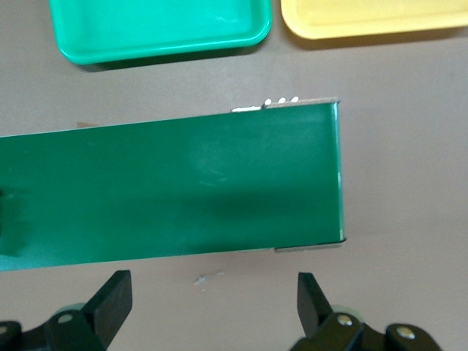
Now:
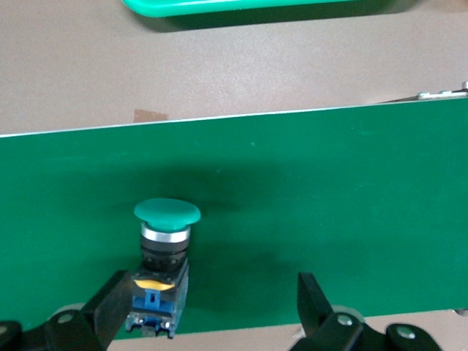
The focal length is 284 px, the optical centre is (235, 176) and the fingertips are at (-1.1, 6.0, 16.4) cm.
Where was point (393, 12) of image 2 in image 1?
[244, 54]
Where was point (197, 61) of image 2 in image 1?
[117, 90]
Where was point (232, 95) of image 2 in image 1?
[140, 111]
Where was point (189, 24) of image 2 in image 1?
[110, 66]
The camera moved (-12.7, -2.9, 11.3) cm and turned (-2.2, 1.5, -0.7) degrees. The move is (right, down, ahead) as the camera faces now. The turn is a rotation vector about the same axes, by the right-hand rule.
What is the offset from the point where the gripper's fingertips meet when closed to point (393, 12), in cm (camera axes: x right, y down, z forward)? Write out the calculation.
Match in image 1: (244, 54)
Lens distortion: small
Without the rotation = (244, 54) rotated by (2.2, -1.5, 0.7) degrees = (238, 41)
Disparity in x = 238 - 393 = -155 px
Pixels from centre = 238 - 235 = 3 px
Depth = (focal length * move right - pixels from centre * move ahead) / disparity = (284 * (-12.7) - 3 * 11.3) / (-155) = (-3606.8 - 33.9) / (-155) = -3640.7 / (-155) = 23.5 cm
Right of the camera ~ 13.2 cm
Down from the camera ~ -13.8 cm
Offset = (right, down, depth) - fingertips = (13.2, -13.8, 23.5) - (-1.1, 6.0, 16.4) = (14.3, -19.8, 7.1) cm
Is that point where the fingertips would close? no
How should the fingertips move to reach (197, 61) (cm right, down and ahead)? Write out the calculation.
Match in image 1: (117, 90)
Lens distortion: small
Without the rotation = (117, 90) rotated by (2.2, -1.5, 0.7) degrees = (108, 75)
Disparity in x = 108 - 197 = -89 px
Pixels from centre = 108 - 235 = -127 px
Depth = (focal length * move right - pixels from centre * move ahead) / disparity = (284 * (-12.7) - (-127) * 11.3) / (-89) = (-3606.8 - (-1435.1)) / (-89) = -2171.7 / (-89) = 24.4 cm
Right of the camera = (x - centre x) * depth / focal length = (197 - 235) * 24.4 / 284 = -3.3 cm
Down from the camera = (y - centre y) * depth / focal length = (61 - 176) * 24.4 / 284 = -9.9 cm
Offset = (right, down, depth) - fingertips = (-3.3, -9.9, 24.4) - (-1.1, 6.0, 16.4) = (-2.2, -15.9, 8.0) cm
Is that point where the fingertips would close? no
